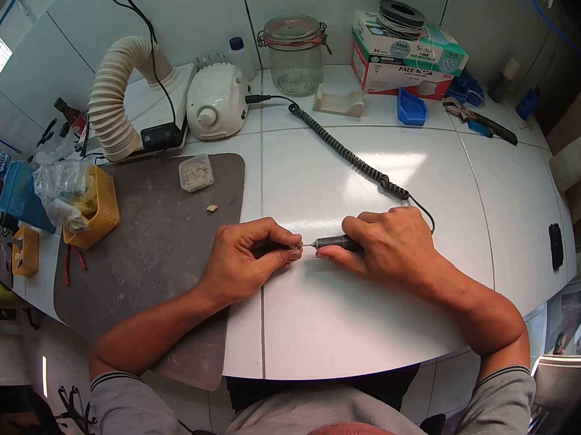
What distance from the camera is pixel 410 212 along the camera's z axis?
25.6 cm

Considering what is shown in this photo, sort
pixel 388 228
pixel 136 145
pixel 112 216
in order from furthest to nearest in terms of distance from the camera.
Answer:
pixel 112 216 → pixel 136 145 → pixel 388 228

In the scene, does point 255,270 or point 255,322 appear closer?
point 255,270

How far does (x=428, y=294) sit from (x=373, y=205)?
15.8cm

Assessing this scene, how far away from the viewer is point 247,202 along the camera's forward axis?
0.35 m

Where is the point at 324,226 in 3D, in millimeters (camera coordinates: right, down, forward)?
(49, 13, 330)

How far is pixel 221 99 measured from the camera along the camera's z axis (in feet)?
1.09

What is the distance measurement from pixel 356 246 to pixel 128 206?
404 mm

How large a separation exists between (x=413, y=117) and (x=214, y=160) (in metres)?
0.38

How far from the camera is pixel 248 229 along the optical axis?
255 millimetres

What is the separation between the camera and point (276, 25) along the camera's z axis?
0.987 ft

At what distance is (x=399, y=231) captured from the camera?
0.796 feet

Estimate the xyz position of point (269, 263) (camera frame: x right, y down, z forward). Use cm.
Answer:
(-2.5, 5.5, 27.3)

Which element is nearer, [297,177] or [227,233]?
[227,233]

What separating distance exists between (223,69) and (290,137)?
0.596 feet

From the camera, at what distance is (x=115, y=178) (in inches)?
15.25

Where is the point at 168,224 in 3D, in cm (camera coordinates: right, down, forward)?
(-20.0, 1.3, 34.4)

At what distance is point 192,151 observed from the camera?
38.6 centimetres

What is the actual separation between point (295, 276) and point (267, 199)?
0.12 meters

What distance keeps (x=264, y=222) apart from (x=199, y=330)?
19.4 centimetres

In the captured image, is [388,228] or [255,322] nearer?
[388,228]

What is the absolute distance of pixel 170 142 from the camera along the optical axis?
0.34 m

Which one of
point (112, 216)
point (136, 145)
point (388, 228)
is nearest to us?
point (388, 228)
